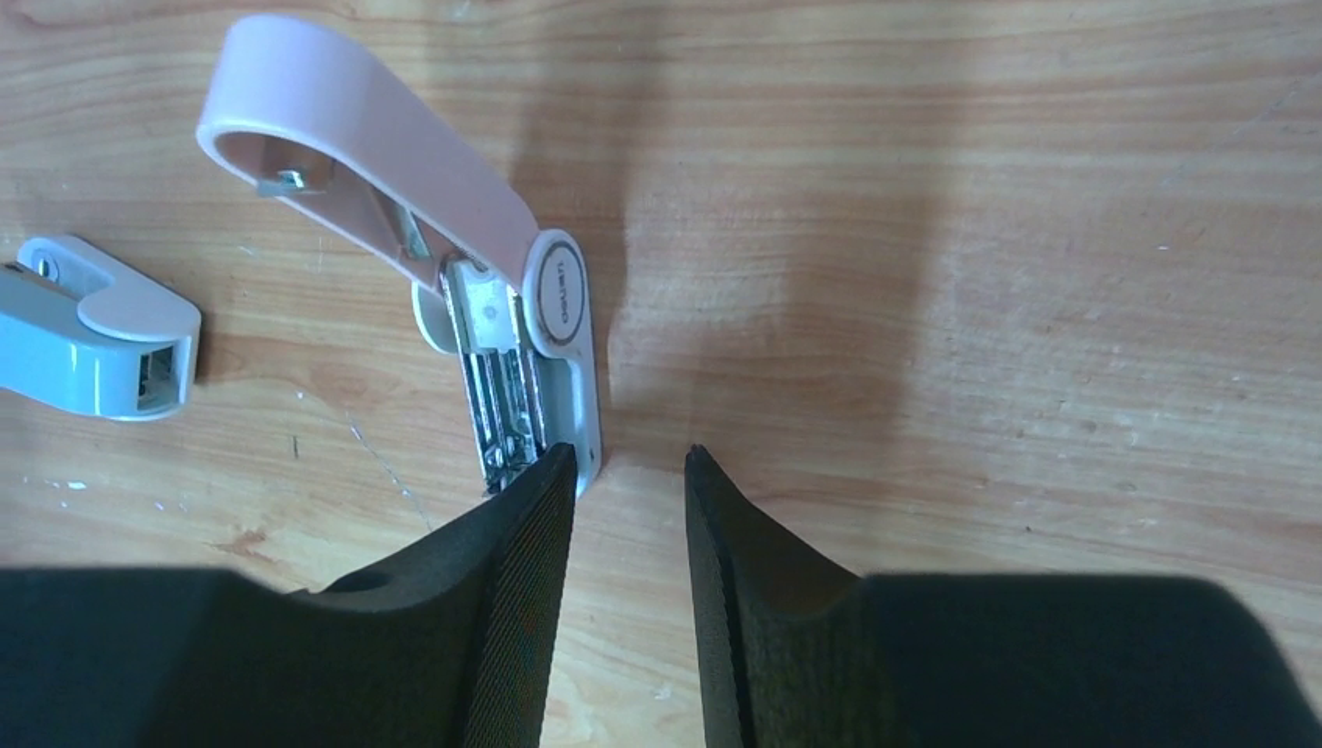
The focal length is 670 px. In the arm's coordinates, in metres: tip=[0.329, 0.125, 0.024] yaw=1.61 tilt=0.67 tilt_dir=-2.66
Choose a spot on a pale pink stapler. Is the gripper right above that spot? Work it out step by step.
Pale pink stapler: pixel (318, 128)
Going straight down, the gripper lands at: (640, 446)
Offset right in the picture ≈ -0.017 m
Offset up in the picture ≈ 0.066 m
Picture right, in the arm's axes = (cos(yaw), sin(yaw)) = (cos(1.61), sin(1.61)) = (-0.039, 0.999)
Picture up, in the arm's axes = (-sin(yaw), cos(yaw)) = (-0.999, -0.039)
Move = offset right × picture right + offset up × picture up = -0.017 × (-0.039, 0.999) + 0.066 × (-0.999, -0.039) = (-0.065, -0.020) m
Target = tip + move = (0.329, 0.125) + (-0.065, -0.020) = (0.264, 0.105) m
Length of the move = √((-0.065)² + (-0.020)²) = 0.068 m
Lined up (within 0.02 m)? 0.068 ≥ 0.02, so no
